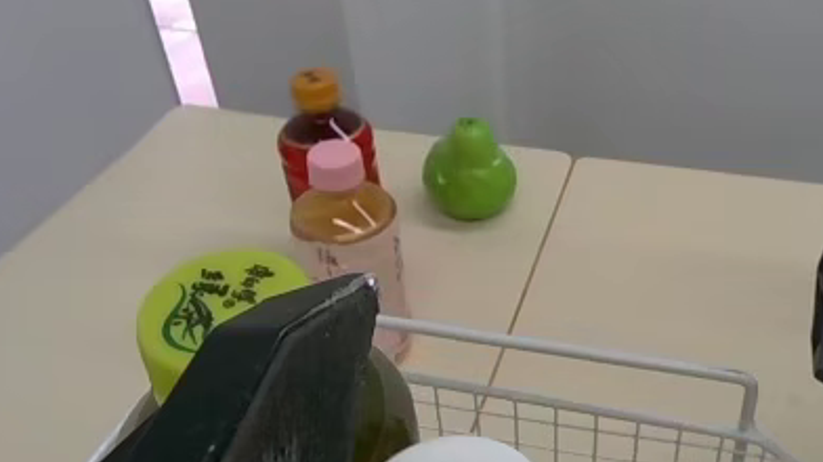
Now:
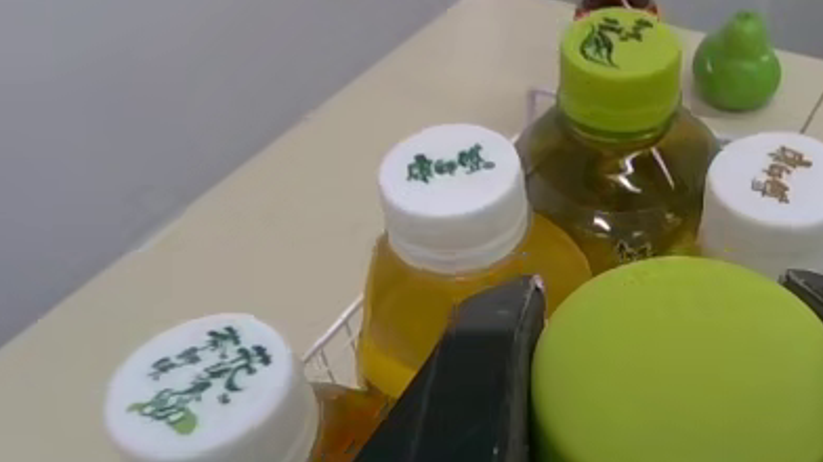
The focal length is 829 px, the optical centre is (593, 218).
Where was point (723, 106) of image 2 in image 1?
[460, 216]
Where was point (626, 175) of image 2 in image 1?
hidden
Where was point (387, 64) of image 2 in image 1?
[67, 213]
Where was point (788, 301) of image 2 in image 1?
moved
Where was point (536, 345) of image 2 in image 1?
on the gripper
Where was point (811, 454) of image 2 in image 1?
out of view
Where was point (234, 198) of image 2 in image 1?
out of view
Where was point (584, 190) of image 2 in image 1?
out of view
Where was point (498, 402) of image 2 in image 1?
on the gripper
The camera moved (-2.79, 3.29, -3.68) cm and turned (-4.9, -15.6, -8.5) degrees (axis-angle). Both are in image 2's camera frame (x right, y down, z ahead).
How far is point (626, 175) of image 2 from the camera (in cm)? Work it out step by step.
In image 1: hidden, so can't triangulate
Depth ≈ 21.2 cm
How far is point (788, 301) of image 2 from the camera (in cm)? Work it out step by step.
In image 1: it moved, so can't triangulate
Depth ≈ 8.3 cm
